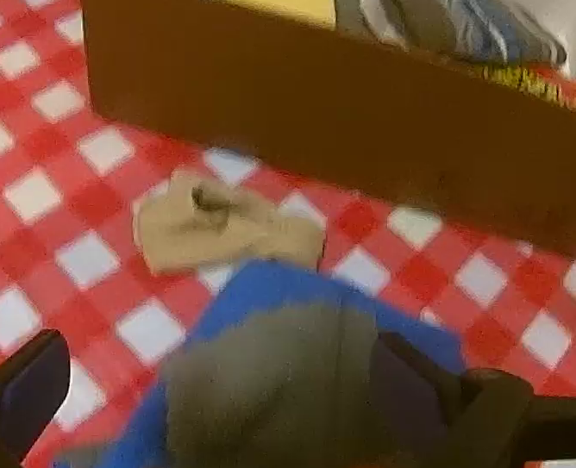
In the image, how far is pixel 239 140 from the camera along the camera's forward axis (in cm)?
37.9

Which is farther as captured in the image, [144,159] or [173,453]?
[144,159]

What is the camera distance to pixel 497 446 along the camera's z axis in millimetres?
81

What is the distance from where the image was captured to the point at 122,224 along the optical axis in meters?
0.356

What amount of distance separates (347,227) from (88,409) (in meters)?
0.180

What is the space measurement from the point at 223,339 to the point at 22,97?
22.7cm

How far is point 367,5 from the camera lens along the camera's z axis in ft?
1.445

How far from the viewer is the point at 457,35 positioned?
0.414 metres

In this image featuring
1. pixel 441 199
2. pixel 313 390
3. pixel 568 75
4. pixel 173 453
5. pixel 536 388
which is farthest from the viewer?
pixel 568 75

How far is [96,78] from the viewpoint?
0.362 meters

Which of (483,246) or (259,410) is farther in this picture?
(483,246)

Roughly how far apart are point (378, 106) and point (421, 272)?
0.338ft

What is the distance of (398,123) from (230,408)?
171mm

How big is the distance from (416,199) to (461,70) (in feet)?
0.344

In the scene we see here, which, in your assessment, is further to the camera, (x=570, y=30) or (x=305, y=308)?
(x=570, y=30)

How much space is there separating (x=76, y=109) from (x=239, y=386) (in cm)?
22.7

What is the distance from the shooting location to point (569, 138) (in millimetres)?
309

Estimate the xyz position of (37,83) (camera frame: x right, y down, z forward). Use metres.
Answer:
(-0.167, -0.100, 0.400)

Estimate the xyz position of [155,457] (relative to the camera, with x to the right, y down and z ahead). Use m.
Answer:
(-0.054, 0.096, 0.259)

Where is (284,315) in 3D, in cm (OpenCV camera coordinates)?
(-0.1, 3.6, 28.3)

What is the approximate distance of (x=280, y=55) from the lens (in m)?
0.315

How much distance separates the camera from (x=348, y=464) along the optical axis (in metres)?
0.295

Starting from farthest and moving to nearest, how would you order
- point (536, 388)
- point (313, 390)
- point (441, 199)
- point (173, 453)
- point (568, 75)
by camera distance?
point (568, 75)
point (441, 199)
point (536, 388)
point (313, 390)
point (173, 453)
